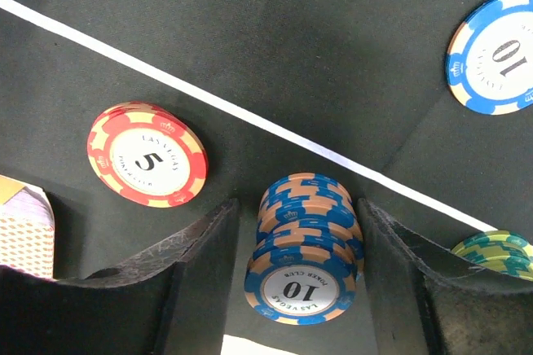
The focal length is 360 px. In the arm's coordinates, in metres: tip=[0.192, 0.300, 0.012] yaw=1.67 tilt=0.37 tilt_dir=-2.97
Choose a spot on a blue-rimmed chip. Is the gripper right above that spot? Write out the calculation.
Blue-rimmed chip: pixel (511, 50)
Going straight down, the gripper lands at: (296, 227)
Offset right in the image ≈ 0.069 m
Offset up in the image ≈ 0.071 m
Image right, in the arm's axes = (cos(yaw), sin(yaw)) = (cos(1.67), sin(1.67)) = (-0.099, 0.995)
Image up, in the arm's axes = (-sin(yaw), cos(yaw)) = (-0.995, -0.099)
Move = offset right * image right + offset up * image up = 0.069 * (-0.099, 0.995) + 0.071 * (-0.995, -0.099) = (-0.077, 0.062) m
Target = tip + move = (0.192, 0.300) + (-0.077, 0.062) = (0.115, 0.362) m
Length of the move = sqrt((-0.077)^2 + 0.062^2) = 0.099 m
Lined up (within 0.02 m)? 0.099 >= 0.02, so no
